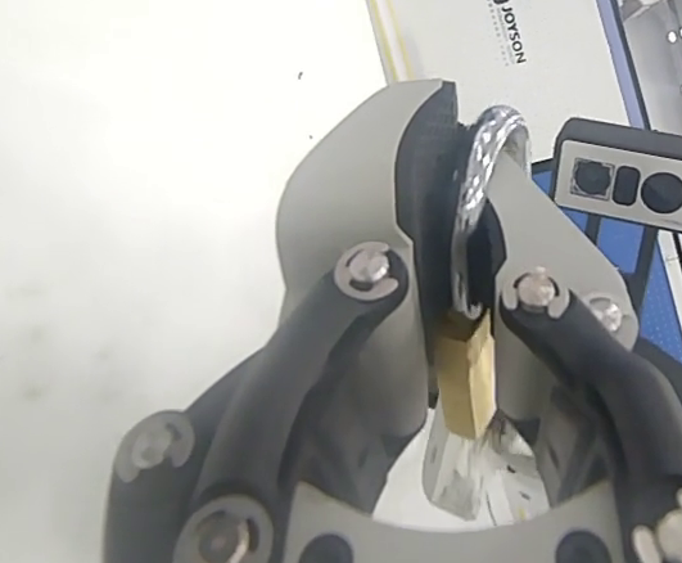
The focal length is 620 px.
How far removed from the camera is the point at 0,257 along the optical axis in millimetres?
215

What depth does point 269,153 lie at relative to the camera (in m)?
0.384

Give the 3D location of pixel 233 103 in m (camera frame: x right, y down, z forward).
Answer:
(-0.062, -0.099, 0.353)

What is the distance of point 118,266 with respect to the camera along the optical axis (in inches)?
10.27

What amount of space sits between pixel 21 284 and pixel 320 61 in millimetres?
324

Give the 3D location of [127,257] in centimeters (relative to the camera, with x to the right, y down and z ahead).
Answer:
(-8.3, -1.1, 26.6)

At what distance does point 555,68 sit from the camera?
2744mm

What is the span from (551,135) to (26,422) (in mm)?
2967

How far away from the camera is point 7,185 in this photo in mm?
219

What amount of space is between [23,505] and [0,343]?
0.047 m

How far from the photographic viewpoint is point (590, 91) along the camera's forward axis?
2.721m

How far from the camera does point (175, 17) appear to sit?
1.024ft

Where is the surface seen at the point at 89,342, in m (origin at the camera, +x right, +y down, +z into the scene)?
(-0.086, 0.020, 0.244)

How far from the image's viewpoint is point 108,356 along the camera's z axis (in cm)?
25.1

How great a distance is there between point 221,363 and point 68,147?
11.9cm

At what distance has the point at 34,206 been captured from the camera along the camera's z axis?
0.228m
